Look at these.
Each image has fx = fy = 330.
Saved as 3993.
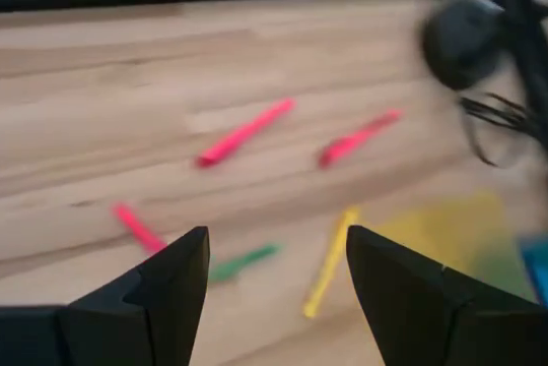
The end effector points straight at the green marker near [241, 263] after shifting 22 mm left and 138 mm down.
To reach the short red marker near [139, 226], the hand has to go left.
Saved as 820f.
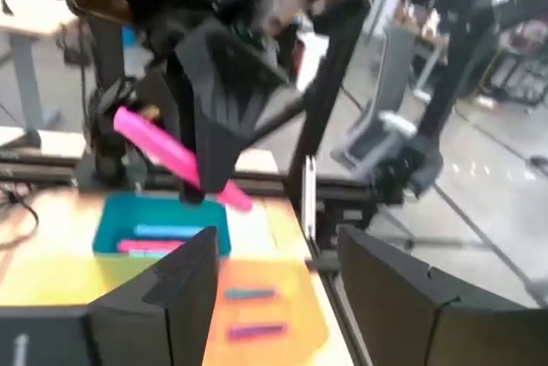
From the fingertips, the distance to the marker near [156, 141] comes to 82 mm.
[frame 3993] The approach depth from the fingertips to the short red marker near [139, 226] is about 192 mm.
